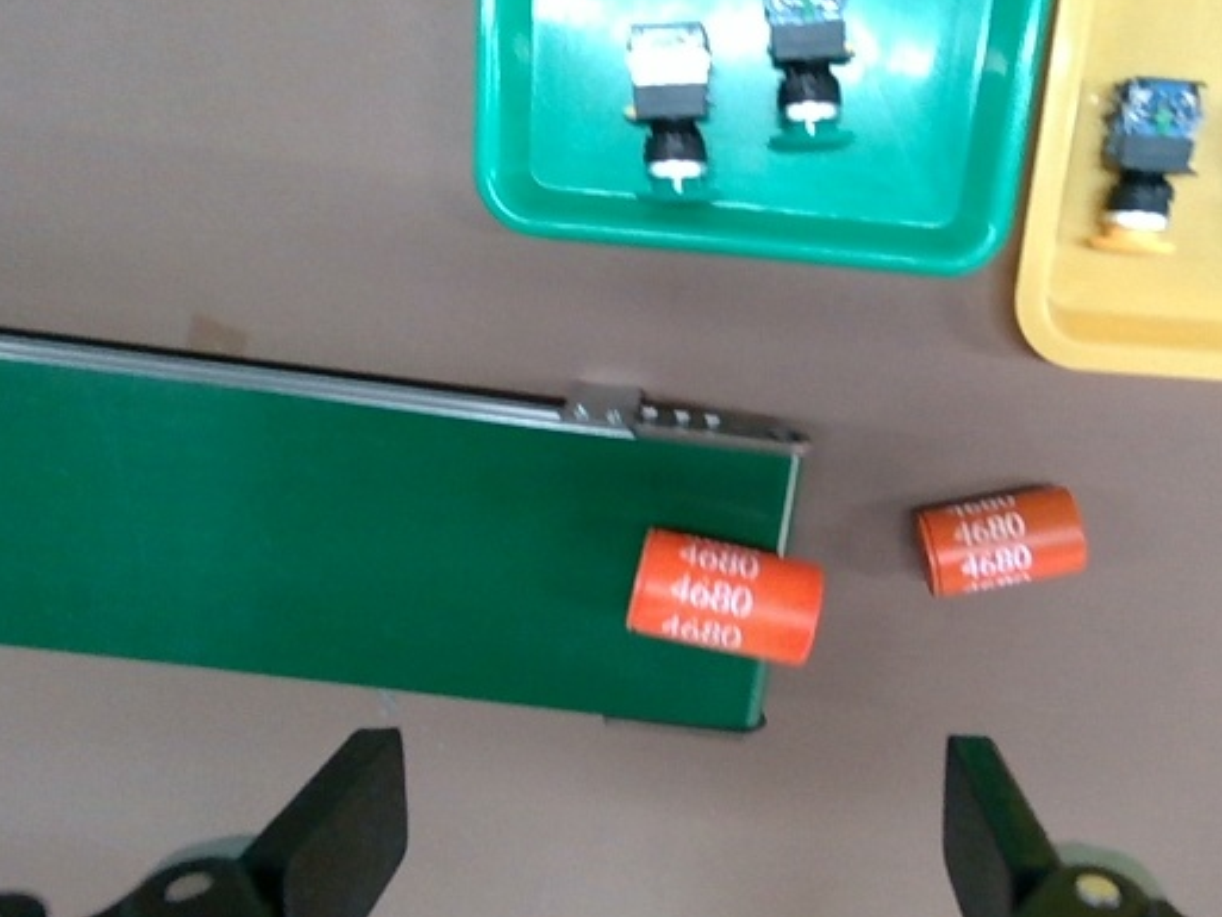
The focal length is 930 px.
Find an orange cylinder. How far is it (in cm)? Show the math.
Location: (703, 591)
Endpoints: (637, 578), (819, 618)
Span in the image = √((819 − 637)² + (618 − 578)²) = 186 px
Actual span ≈ 8.4 cm
Depth = focal length × actual span / span in the image = 930 × 8.4 / 186 = 42.0 cm
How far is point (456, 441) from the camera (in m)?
0.419
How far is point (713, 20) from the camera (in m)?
0.430
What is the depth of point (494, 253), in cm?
46.3
